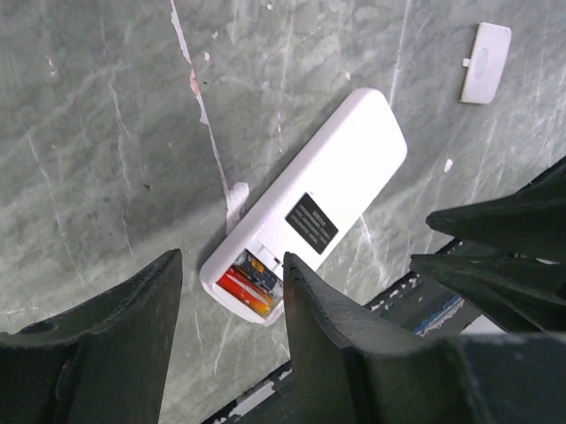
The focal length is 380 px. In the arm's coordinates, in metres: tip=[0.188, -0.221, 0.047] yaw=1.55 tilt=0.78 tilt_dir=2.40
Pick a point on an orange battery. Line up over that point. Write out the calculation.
Orange battery: at (233, 282)
Spot straight below the gripper: (191, 228)
Offset right in the picture ≈ 0.016 m
Offset up in the picture ≈ -0.027 m
Picture right, in the arm's axes = (cos(yaw), sin(yaw)) = (cos(1.55), sin(1.55)) = (0.021, 1.000)
Picture up, in the arm's axes = (-sin(yaw), cos(yaw)) = (-1.000, 0.021)
Move = offset right × picture right + offset up × picture up = 0.016 × (0.021, 1.000) + (-0.027) × (-1.000, 0.021) = (0.027, 0.015) m
Target = tip + move = (0.188, -0.221) + (0.027, 0.015) = (0.215, -0.206) m
Distance to move = √(0.027² + 0.015²) = 0.031 m
Lined up to begin with (within 0.02 m)? 0.031 ≥ 0.02, so no
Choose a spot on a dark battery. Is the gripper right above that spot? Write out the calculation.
Dark battery: at (249, 265)
Spot straight below the gripper: (191, 228)
Offset right in the picture ≈ 0.024 m
Offset up in the picture ≈ -0.018 m
Picture right, in the arm's axes = (cos(yaw), sin(yaw)) = (cos(1.55), sin(1.55)) = (0.021, 1.000)
Picture up, in the arm's axes = (-sin(yaw), cos(yaw)) = (-1.000, 0.021)
Move = offset right × picture right + offset up × picture up = 0.024 × (0.021, 1.000) + (-0.018) × (-1.000, 0.021) = (0.019, 0.024) m
Target = tip + move = (0.188, -0.221) + (0.019, 0.024) = (0.207, -0.197) m
Distance to move = √(0.019² + 0.024²) = 0.031 m
Lined up (within 0.02 m)? 0.031 ≥ 0.02, so no
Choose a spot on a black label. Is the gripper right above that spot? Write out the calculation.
Black label: at (307, 218)
Spot straight below the gripper: (191, 228)
Offset right in the picture ≈ 0.055 m
Offset up in the picture ≈ 0.001 m
Picture right, in the arm's axes = (cos(yaw), sin(yaw)) = (cos(1.55), sin(1.55)) = (0.021, 1.000)
Picture up, in the arm's axes = (-sin(yaw), cos(yaw)) = (-1.000, 0.021)
Move = offset right × picture right + offset up × picture up = 0.055 × (0.021, 1.000) + 0.001 × (-1.000, 0.021) = (0.000, 0.055) m
Target = tip + move = (0.188, -0.221) + (0.000, 0.055) = (0.188, -0.166) m
Distance to move = √(0.000² + 0.055²) = 0.055 m
Lined up (within 0.02 m)? 0.055 ≥ 0.02, so no
